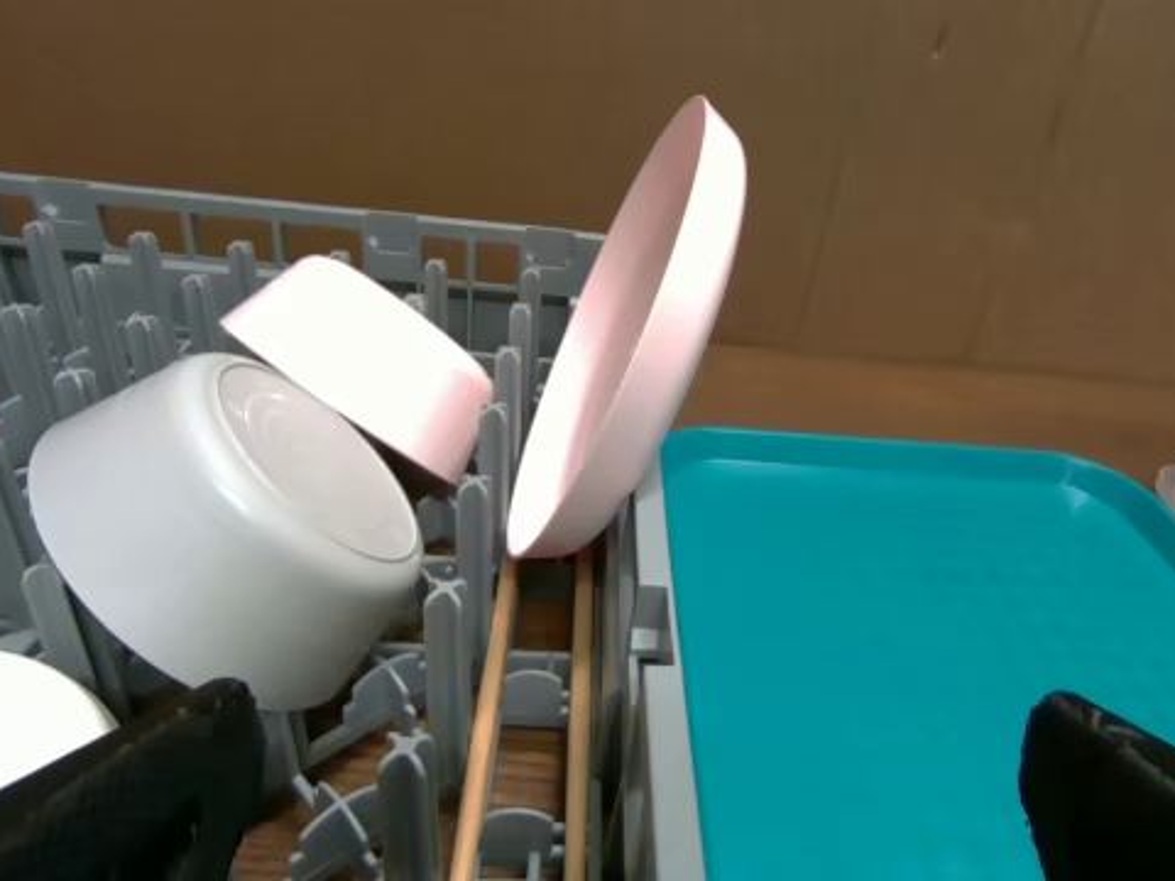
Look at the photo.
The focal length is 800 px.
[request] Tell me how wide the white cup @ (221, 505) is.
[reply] Around 102 mm.
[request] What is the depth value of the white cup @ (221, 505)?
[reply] Around 201 mm.
